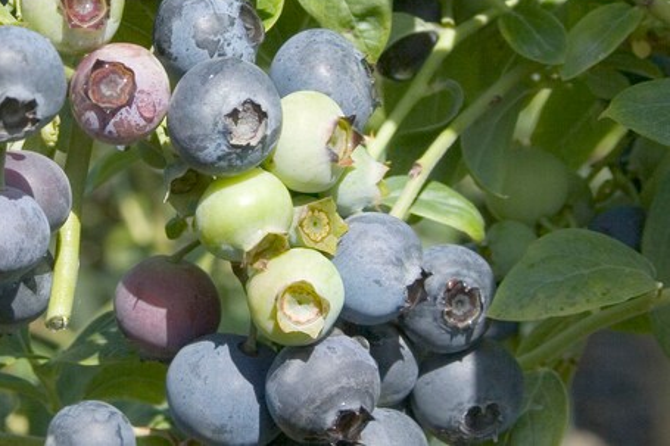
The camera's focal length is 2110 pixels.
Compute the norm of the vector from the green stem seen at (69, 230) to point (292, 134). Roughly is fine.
1 inch
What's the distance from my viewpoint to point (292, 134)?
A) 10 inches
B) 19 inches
A
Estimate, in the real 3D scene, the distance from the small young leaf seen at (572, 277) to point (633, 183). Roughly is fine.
2 inches
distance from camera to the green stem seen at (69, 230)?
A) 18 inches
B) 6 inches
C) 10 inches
C
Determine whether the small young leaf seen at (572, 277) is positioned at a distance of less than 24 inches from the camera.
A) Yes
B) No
A
